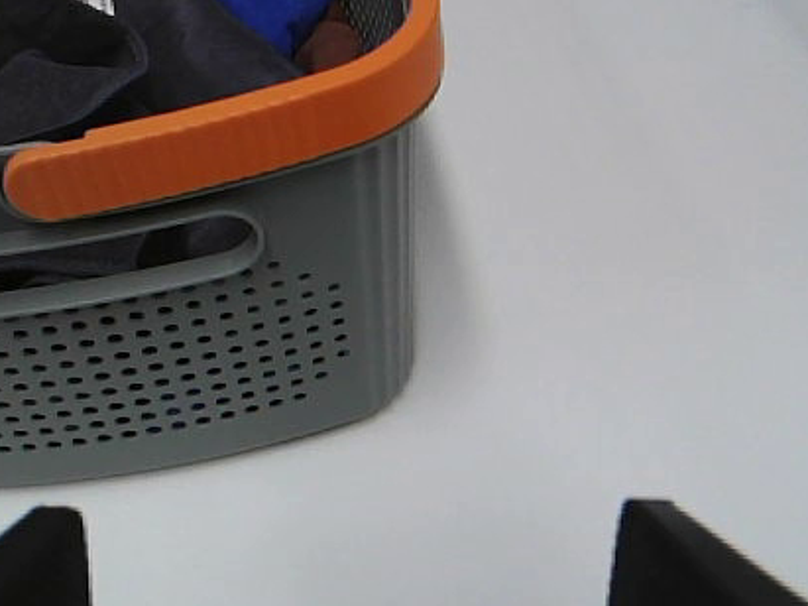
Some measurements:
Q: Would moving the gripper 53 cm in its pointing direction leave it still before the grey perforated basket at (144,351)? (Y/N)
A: N
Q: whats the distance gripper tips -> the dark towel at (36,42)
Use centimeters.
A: 38.1 cm
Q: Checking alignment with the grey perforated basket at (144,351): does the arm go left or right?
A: Left
